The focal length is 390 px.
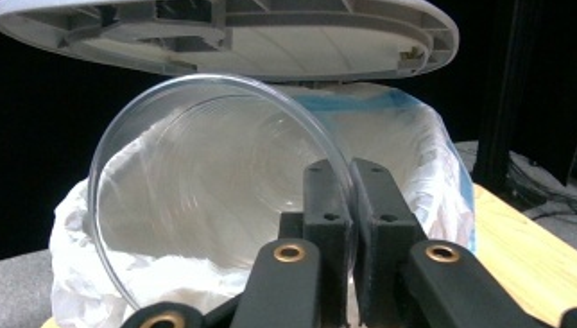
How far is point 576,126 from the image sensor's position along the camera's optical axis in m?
1.259

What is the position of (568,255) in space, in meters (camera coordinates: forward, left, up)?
(0.433, -0.325, -0.106)

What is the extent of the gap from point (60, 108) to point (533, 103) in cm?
152.0

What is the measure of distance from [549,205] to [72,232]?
164.7 centimetres

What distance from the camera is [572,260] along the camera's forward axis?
0.425 metres

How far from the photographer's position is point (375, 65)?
9.49 inches

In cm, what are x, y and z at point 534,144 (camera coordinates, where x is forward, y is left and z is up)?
(140.5, -91.4, 7.3)

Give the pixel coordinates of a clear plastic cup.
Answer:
(212, 194)

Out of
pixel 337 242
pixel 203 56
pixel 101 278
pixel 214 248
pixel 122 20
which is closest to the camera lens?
pixel 337 242

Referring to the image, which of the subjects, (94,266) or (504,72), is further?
(504,72)

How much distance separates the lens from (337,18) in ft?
0.444

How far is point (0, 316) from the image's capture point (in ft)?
4.436

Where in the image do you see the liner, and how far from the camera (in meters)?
(409, 140), 0.229 meters

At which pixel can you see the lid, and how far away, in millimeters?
[230, 15], 131 millimeters

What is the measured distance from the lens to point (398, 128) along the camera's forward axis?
245 millimetres

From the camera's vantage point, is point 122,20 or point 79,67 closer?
point 122,20

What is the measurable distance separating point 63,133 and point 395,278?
1.264 metres

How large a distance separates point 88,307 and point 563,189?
1.694 metres

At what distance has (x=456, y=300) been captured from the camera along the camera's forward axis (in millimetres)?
57

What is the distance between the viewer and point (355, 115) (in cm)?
26.8
